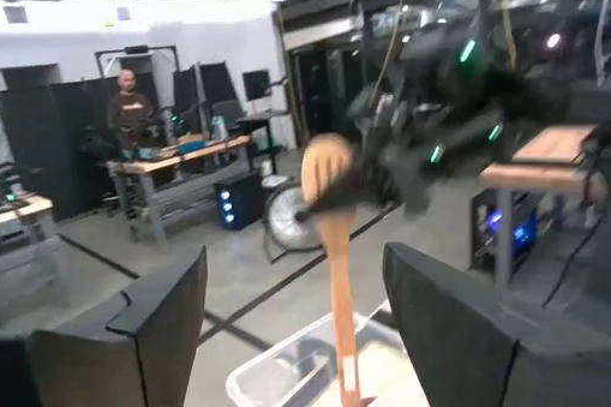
In which direction and by how much should the end effector translate sideways to align with the light wooden slotted spoon located at [331, 220]? Use millimeters.
right 53

gripper pushed 100 mm where it points... still short of the light wooden slotted spoon located at [331, 220]? Write 1 for yes and 0 for no.
1

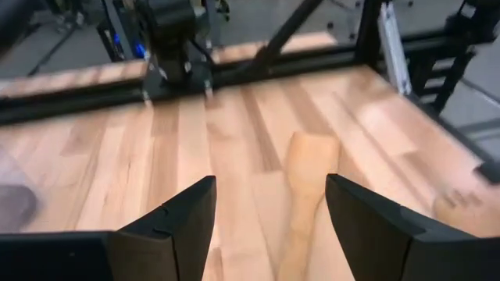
In which direction and by how much should the end effector translate sideways to align with the handle located at [291, 234]? Use millimeters.
right 29

gripper pushed 150 mm where it points... still short of the handle located at [291, 234]? Write 1 for yes and 0 for no.
0

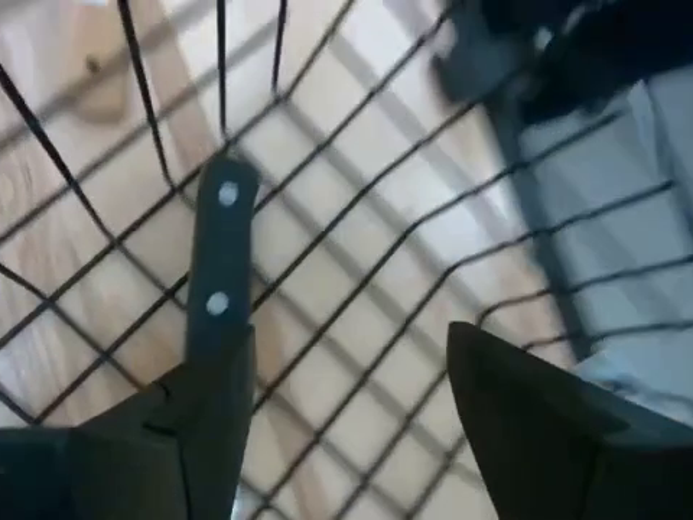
In which direction and by how much should the end effector translate sideways to align with the black-handled knife located at [220, 260]? Use millimeters.
left 42

